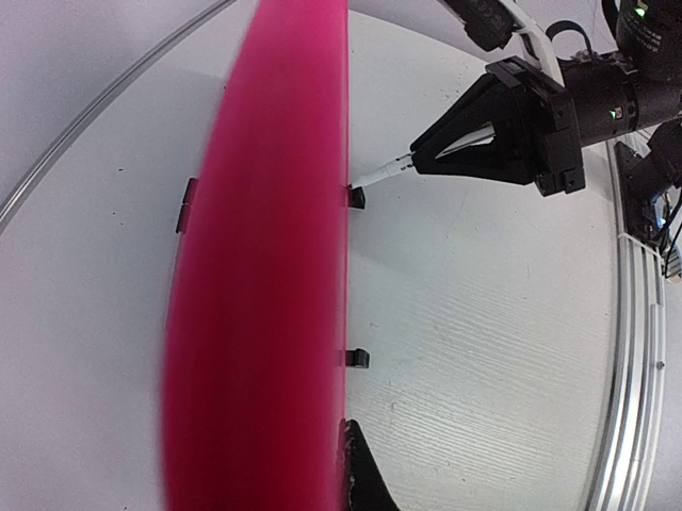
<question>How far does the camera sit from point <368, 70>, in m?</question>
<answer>around 0.466 metres</answer>
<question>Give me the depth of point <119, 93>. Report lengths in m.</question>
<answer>around 0.412 metres</answer>
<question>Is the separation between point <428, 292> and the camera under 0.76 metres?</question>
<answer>yes</answer>
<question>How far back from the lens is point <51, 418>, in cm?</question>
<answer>around 23.3 centimetres</answer>
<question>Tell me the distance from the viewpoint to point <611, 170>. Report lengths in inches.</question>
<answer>around 17.9 inches</answer>
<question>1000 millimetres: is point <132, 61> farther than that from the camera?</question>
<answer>no</answer>
